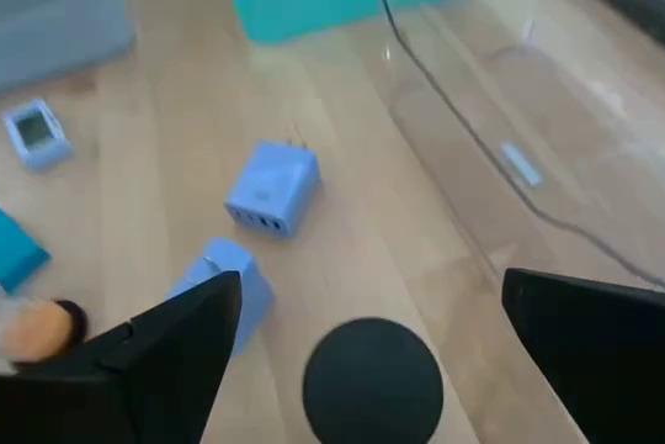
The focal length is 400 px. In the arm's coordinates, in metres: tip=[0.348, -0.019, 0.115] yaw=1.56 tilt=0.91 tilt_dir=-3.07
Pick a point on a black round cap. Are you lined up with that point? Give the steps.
Black round cap: pixel (372, 380)
Spot straight below the gripper: (380, 325)
Offset right in the picture ≈ -0.004 m
Offset up in the picture ≈ -0.019 m
Picture right, in the arm's axes = (cos(yaw), sin(yaw)) = (cos(1.56), sin(1.56)) = (0.011, 1.000)
Picture up, in the arm's axes = (-sin(yaw), cos(yaw)) = (-1.000, 0.011)
Move = offset right × picture right + offset up × picture up = -0.004 × (0.011, 1.000) + (-0.019) × (-1.000, 0.011) = (0.019, -0.004) m
Target = tip + move = (0.348, -0.019) + (0.019, -0.004) = (0.367, -0.023) m
Length of the move = √(0.019² + (-0.004)²) = 0.019 m
Lined up (within 0.02 m)? 0.019 < 0.02, so yes
